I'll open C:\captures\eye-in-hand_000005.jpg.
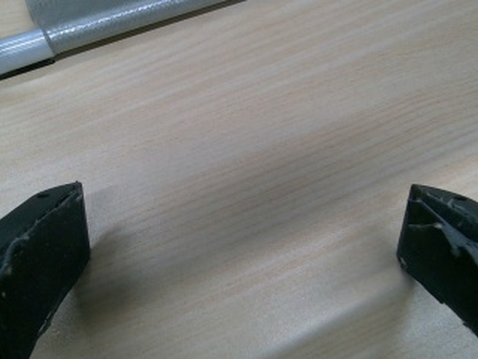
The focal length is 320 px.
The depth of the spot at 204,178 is eleven centimetres.
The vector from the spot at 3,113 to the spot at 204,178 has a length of eight centimetres.
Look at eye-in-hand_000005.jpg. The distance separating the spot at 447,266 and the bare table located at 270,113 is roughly seven centimetres.
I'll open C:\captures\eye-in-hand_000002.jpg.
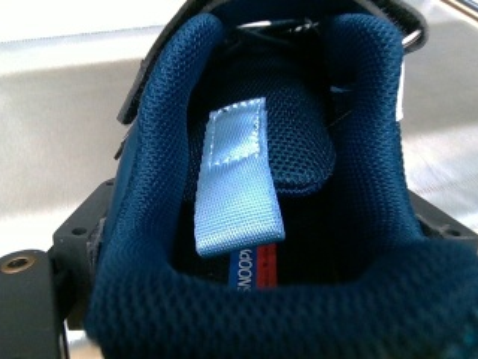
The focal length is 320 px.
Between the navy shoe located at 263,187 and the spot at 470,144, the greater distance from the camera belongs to the spot at 470,144.
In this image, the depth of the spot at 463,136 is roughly twenty-one centimetres.
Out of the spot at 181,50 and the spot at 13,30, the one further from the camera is the spot at 13,30.
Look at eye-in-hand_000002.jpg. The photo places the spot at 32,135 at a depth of eighteen centimetres.
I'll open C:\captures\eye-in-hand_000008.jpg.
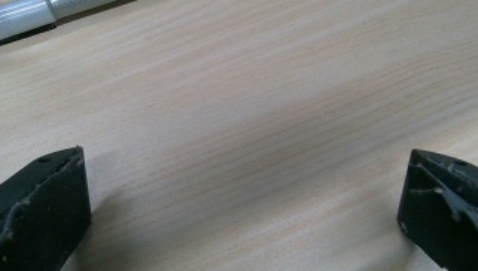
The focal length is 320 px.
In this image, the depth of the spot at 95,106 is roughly eleven centimetres.
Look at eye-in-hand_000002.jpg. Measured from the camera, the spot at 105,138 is nineteen centimetres away.
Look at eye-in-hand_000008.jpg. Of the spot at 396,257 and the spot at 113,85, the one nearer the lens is the spot at 396,257.
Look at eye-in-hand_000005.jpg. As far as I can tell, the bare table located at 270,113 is twelve centimetres from the camera.
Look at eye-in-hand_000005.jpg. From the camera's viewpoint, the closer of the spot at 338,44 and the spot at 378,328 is the spot at 378,328.
